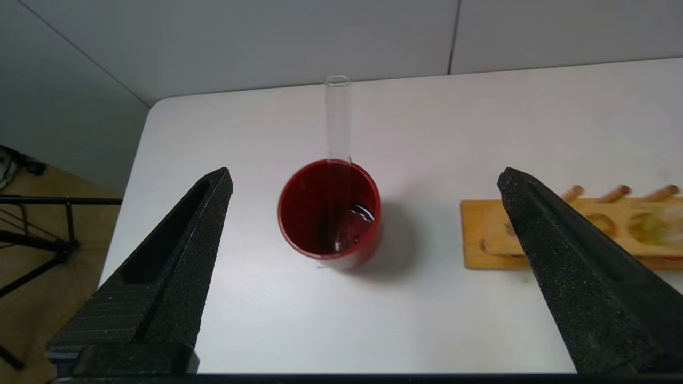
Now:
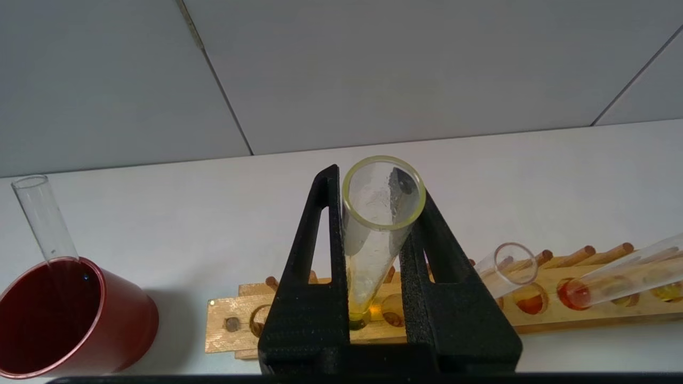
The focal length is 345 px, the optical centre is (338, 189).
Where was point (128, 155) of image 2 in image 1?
[327, 73]
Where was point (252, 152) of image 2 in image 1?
[449, 71]
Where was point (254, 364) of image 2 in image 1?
[482, 273]
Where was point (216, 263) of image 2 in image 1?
[428, 179]
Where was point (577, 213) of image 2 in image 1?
out of view
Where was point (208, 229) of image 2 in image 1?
[414, 147]
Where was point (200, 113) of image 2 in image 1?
[423, 25]
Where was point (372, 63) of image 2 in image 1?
out of view
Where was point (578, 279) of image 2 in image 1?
out of view
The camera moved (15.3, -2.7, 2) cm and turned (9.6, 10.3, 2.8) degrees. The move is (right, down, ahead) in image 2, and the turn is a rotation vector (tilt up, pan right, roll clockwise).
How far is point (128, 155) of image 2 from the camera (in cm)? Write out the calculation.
Same point in image 1: (327, 73)
Lens distortion: small
Without the rotation = (327, 73) rotated by (-9.6, -10.3, -2.8) degrees = (261, 135)
Parallax in x = 261 - 128 = 133 px
Pixels from centre = 261 - 338 = -77 px
Depth = (focal length · move right - pixels from centre · move ahead) / parallax = (345 · 15.3 - (-77) · 2) / 133 = (5278.5 - (-154)) / 133 = 5432.5 / 133 = 40.8 cm
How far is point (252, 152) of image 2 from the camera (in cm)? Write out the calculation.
Same point in image 1: (449, 71)
Lens distortion: small
Without the rotation = (449, 71) rotated by (-9.6, -10.3, -2.8) degrees = (376, 133)
Parallax in x = 376 - 252 = 124 px
Pixels from centre = 376 - 338 = 38 px
Depth = (focal length · move right - pixels from centre · move ahead) / parallax = (345 · 15.3 - 38 · 2) / 124 = (5278.5 - 76) / 124 = 5202.5 / 124 = 42.0 cm
